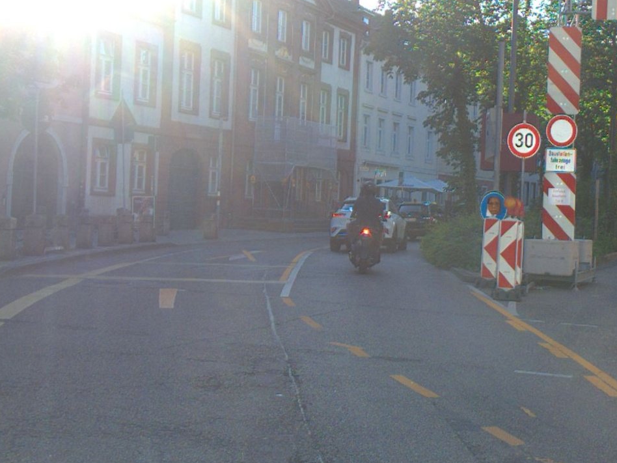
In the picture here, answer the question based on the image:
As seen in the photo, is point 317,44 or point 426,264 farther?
point 317,44

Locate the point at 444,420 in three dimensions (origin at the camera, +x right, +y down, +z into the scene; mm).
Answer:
(901, 1195, 6963)

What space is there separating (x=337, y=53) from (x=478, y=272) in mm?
39845

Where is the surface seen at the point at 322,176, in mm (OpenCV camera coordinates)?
(780, -2845, 57236)

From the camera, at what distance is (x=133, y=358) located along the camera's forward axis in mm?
9271

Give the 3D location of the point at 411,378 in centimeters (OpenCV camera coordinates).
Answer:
(83, 113, 850)

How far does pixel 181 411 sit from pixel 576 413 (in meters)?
2.68

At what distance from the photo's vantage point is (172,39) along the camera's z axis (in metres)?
42.8

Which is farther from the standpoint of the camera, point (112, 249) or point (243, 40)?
point (243, 40)

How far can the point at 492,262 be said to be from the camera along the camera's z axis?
18.4m

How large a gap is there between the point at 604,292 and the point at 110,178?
1016 inches

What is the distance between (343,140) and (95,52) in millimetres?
22651

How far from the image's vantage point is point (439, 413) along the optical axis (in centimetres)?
707

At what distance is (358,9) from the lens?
61.7 meters

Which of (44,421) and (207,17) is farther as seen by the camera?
(207,17)

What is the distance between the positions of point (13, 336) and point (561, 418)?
5579mm

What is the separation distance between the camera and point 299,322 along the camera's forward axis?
11883 mm

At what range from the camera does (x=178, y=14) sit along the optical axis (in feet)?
142

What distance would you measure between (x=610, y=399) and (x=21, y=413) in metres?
4.19

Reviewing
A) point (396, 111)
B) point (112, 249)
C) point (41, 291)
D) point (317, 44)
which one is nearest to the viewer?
point (41, 291)

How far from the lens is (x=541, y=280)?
19281mm

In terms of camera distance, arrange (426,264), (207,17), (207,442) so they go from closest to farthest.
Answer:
(207,442) < (426,264) < (207,17)

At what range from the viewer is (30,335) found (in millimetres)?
10533
